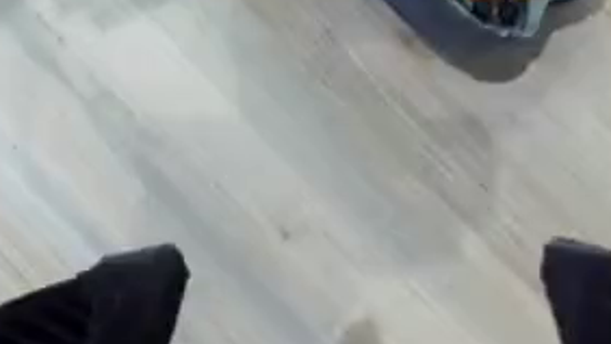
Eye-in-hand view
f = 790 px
The surface at (187, 96) lies at roughly 0.468 m from the camera.
Taking depth into account, the surface at (499, 94) and the surface at (217, 143) are 0.161 m apart.
The camera sees the surface at (423, 288) at a depth of 0.422 m.
The surface at (518, 325) appears at a camera distance of 0.409 m.
